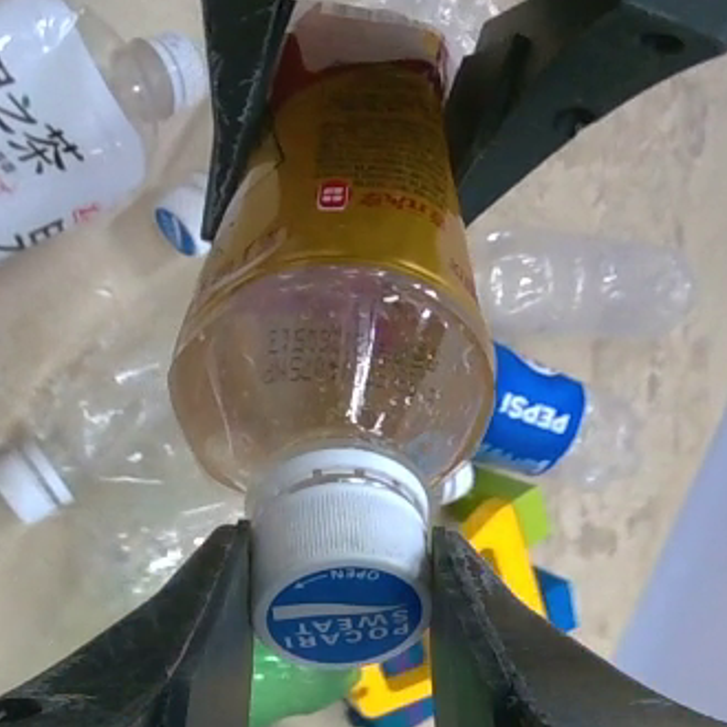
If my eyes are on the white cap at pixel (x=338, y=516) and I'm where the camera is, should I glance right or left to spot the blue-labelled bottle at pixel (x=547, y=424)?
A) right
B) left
A

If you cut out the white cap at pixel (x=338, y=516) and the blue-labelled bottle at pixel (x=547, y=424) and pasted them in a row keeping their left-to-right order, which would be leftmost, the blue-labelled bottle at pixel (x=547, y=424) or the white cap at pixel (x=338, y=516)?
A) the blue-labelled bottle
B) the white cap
B

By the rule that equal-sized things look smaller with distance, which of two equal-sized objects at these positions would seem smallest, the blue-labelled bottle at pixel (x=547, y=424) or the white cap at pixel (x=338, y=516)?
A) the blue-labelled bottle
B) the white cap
A

